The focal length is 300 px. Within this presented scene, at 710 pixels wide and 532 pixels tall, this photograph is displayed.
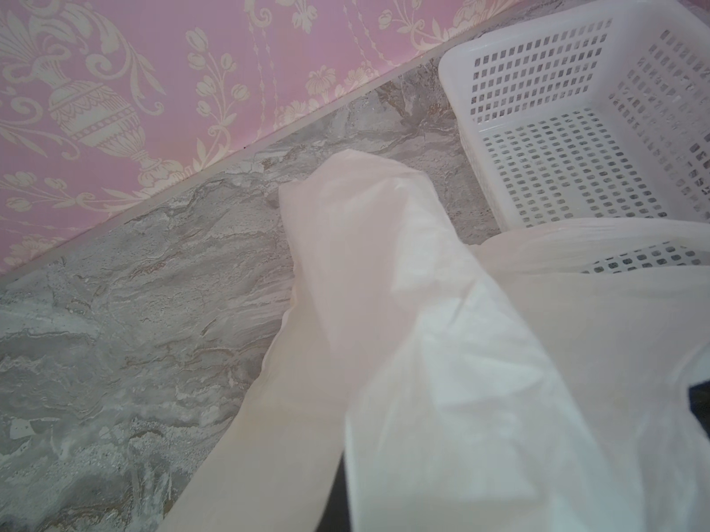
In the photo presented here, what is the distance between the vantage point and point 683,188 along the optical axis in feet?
1.023

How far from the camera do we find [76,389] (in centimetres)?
37.8

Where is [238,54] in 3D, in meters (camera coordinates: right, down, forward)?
(-0.149, -0.256, 0.389)

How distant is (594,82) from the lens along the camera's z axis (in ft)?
1.224

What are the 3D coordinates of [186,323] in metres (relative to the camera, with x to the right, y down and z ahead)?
(-0.208, 0.066, 0.384)

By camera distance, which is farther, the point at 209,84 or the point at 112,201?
the point at 112,201

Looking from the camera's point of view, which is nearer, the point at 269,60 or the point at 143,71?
the point at 143,71

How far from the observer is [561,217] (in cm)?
34.1

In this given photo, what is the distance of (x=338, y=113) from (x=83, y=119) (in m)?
0.322

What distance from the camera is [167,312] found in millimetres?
394

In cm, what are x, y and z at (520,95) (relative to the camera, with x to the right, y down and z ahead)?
(21.7, -20.8, 37.5)

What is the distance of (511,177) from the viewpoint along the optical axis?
14.64 inches

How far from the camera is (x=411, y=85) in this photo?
0.464m

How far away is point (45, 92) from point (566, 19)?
583 mm

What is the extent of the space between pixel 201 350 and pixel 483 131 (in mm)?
450

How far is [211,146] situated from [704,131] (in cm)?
61.2

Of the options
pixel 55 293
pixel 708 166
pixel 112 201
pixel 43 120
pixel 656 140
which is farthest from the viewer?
pixel 112 201

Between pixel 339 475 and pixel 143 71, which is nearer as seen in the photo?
pixel 339 475

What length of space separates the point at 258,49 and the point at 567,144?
16.57 inches

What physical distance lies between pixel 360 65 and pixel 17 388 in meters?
0.617

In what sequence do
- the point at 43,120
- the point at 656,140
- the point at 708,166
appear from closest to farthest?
1. the point at 708,166
2. the point at 656,140
3. the point at 43,120

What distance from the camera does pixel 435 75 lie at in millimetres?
464

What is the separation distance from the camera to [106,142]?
0.406 m
